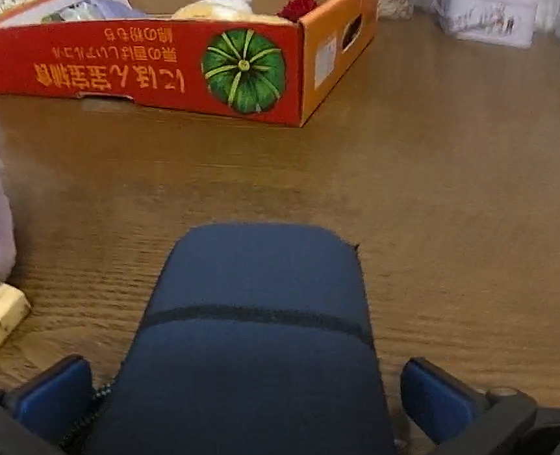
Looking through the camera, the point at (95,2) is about 426 millimeters away.
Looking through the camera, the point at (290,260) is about 148 millimeters away.
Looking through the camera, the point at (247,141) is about 297 millimeters away.
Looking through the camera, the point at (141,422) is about 95 millimeters away.
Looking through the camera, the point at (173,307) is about 128 millimeters away.
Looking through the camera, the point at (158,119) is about 325 millimeters away.
